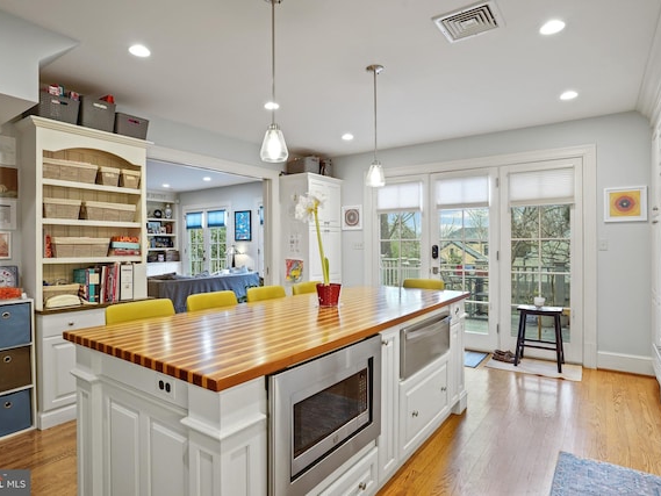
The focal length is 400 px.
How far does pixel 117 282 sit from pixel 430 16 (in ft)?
9.63

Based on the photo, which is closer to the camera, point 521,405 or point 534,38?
point 534,38

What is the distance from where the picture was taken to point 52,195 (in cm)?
306

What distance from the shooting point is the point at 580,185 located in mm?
4135

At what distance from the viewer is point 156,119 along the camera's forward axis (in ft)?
12.5

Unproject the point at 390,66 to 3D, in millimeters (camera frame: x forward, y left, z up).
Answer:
(2854, -430, 1292)

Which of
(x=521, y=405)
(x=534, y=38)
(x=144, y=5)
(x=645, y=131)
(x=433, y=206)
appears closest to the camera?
(x=144, y=5)

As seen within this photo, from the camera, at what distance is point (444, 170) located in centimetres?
488

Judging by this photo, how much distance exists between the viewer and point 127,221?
3.40 meters

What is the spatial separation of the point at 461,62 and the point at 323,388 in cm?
243

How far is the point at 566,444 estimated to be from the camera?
8.30 feet

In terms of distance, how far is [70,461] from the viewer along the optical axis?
231 centimetres

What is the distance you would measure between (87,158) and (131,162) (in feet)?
1.14

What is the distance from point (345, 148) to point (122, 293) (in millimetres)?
3244

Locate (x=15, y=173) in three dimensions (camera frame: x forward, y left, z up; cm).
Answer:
(286, 230, 54)

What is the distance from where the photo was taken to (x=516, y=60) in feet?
9.16

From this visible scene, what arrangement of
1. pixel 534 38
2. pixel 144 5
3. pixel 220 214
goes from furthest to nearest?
1. pixel 220 214
2. pixel 534 38
3. pixel 144 5

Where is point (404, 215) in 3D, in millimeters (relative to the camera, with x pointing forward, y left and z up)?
(5245, -972, 425)

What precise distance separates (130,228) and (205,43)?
5.82 feet

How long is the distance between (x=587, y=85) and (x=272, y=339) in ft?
10.8

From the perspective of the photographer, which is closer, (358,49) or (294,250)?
(358,49)

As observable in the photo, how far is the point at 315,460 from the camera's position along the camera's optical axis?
4.85ft

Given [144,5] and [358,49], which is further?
[358,49]
